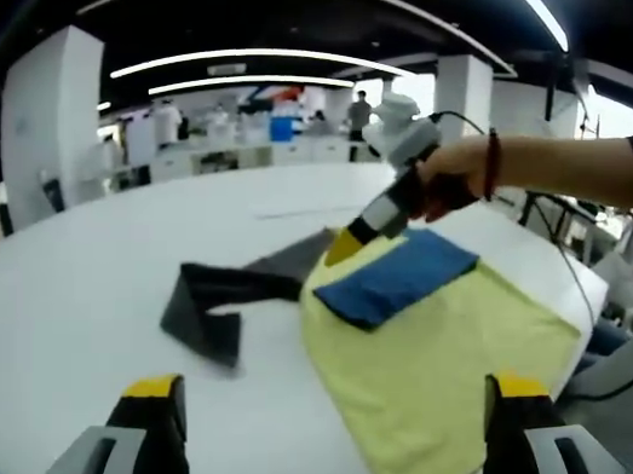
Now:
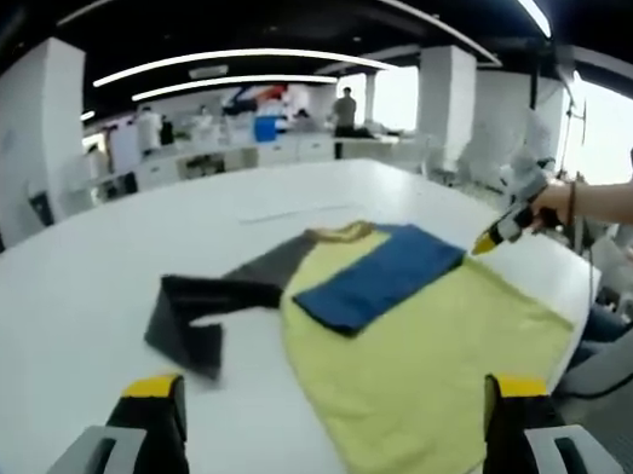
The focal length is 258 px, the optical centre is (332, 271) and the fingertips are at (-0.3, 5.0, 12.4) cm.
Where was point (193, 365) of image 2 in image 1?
[211, 353]
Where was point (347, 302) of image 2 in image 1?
[366, 298]
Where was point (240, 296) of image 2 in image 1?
[261, 286]
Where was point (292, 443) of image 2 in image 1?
[309, 433]
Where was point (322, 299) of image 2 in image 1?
[342, 293]
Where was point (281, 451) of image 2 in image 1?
[298, 441]
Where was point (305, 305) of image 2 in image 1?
[325, 298]
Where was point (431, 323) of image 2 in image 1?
[445, 323]
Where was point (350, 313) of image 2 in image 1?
[369, 309]
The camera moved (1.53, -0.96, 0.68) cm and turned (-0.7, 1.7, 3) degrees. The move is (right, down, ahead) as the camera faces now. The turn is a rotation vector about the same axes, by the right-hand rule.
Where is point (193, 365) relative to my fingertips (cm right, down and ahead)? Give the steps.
Same point in image 1: (211, 353)
Lens distortion: too large to triangulate
Estimated depth: about 22.6 cm
Right of the camera: about -14.4 cm
Down from the camera: about 9.8 cm
Offset = (right, down, depth) - fingertips = (-14.4, 9.8, 22.6) - (-0.3, 5.0, 12.4) = (-14.1, 4.8, 10.2) cm
If I closed now, would that point be between the fingertips? no
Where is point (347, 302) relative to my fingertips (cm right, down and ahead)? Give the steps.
Same point in image 1: (366, 298)
Lens distortion: small
Without the rotation = (366, 298) rotated by (0.7, -1.7, -3) degrees = (359, 293)
Parallax in x = 359 - 347 = 12 px
Pixels from centre = 359 - 332 = 27 px
Depth = (focal length * move right - pixels from centre * move ahead) / parallax = (258 * 1.53 - 27 * 0.68) / 12 = (394.74 - 18.36) / 12 = 376.38 / 12 = 31.4 cm
Right of the camera = (x - centre x) * depth / focal length = (347 - 332) * 31.4 / 258 = 1.8 cm
Down from the camera = (y - centre y) * depth / focal length = (302 - 271) * 31.4 / 258 = 3.8 cm
Offset = (right, down, depth) - fingertips = (1.8, 3.8, 31.4) - (-0.3, 5.0, 12.4) = (2.1, -1.2, 19.0) cm
If I closed now, would that point be between the fingertips? no
